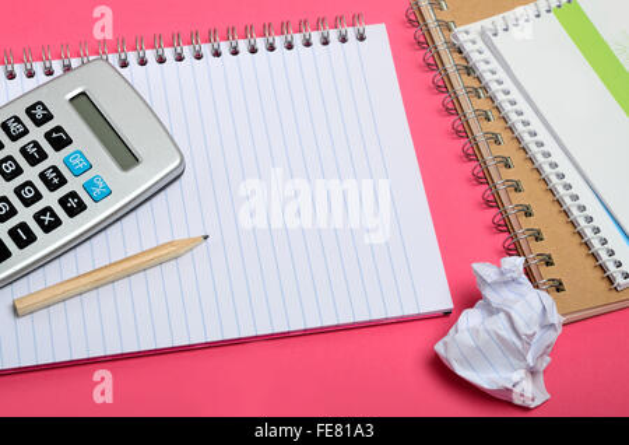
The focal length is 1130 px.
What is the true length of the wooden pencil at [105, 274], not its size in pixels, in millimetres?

Approximately 85 mm.

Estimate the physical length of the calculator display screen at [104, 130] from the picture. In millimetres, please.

Approximately 39 mm.

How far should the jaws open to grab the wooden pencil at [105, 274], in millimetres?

Approximately 7 mm.

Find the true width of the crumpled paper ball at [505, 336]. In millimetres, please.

Approximately 59 mm.

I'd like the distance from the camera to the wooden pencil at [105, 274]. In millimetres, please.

Approximately 466 mm.

